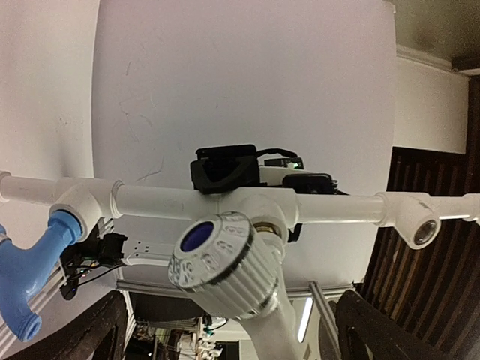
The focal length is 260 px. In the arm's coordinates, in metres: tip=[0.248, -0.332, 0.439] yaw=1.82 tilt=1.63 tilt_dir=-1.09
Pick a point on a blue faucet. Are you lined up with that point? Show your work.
Blue faucet: pixel (30, 277)
Where the gripper would land if lowered straight down: (234, 304)
Offset right in the picture ≈ -0.020 m
Offset up in the picture ≈ 0.010 m
Picture right, in the arm's axes = (cos(yaw), sin(yaw)) = (cos(1.82), sin(1.82)) = (-0.247, 0.969)
Picture up, in the arm's axes = (-sin(yaw), cos(yaw)) = (-0.969, -0.247)
Move = offset right × picture right + offset up × picture up = -0.020 × (-0.247, 0.969) + 0.010 × (-0.969, -0.247) = (-0.005, -0.022) m
New position = tip + move = (0.248, -0.332) + (-0.005, -0.022) = (0.243, -0.354) m
Distance to move = √((-0.005)² + (-0.022)²) = 0.023 m
Lined up (within 0.02 m)? 0.023 ≥ 0.02, so no
